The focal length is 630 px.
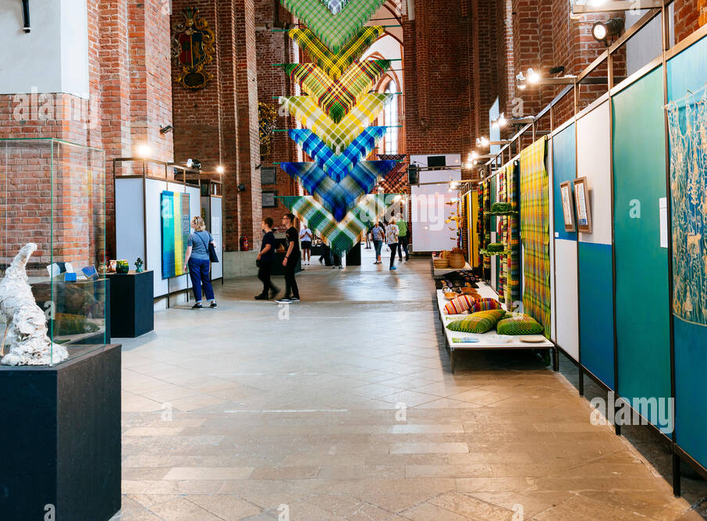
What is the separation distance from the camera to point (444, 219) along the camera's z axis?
67.6ft

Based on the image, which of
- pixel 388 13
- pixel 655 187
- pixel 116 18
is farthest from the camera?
pixel 388 13

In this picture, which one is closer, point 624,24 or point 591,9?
point 591,9

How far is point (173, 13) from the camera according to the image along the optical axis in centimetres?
1481

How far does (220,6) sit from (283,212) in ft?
32.4

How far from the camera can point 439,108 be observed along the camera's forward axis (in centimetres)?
2329

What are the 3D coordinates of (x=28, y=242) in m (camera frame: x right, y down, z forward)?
(-1.26, -0.07, 2.57)

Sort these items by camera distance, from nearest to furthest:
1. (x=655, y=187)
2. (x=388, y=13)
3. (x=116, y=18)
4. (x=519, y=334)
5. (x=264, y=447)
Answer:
(x=655, y=187) → (x=264, y=447) → (x=519, y=334) → (x=116, y=18) → (x=388, y=13)

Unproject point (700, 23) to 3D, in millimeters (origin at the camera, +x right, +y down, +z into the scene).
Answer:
(1951, -1330, 3405)

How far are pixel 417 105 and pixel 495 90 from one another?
795cm

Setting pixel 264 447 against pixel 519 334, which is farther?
pixel 519 334

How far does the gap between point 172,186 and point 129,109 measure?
1599mm

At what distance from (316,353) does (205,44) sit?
10277mm

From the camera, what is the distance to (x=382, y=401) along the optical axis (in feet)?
15.3

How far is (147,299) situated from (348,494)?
18.5ft

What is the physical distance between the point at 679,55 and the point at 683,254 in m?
0.88

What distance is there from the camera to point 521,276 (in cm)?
716

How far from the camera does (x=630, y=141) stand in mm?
3442

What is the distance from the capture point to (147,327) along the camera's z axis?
805 centimetres

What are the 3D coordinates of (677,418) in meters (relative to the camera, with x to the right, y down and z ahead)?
(1.51, 0.74, 2.87)

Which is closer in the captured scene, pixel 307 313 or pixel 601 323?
pixel 601 323

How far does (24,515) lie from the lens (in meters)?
2.49

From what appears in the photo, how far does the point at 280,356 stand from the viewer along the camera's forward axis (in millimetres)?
6411
